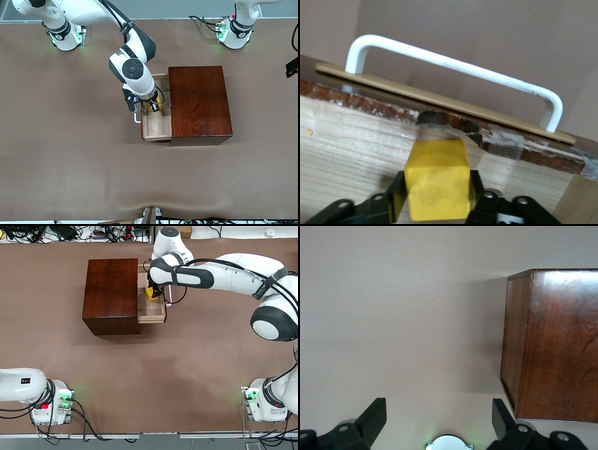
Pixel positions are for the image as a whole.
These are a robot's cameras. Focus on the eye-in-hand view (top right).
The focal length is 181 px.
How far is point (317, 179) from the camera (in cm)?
18.8
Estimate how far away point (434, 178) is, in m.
0.13
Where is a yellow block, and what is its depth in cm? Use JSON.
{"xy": [437, 179], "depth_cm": 13.5}
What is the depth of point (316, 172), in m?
0.19
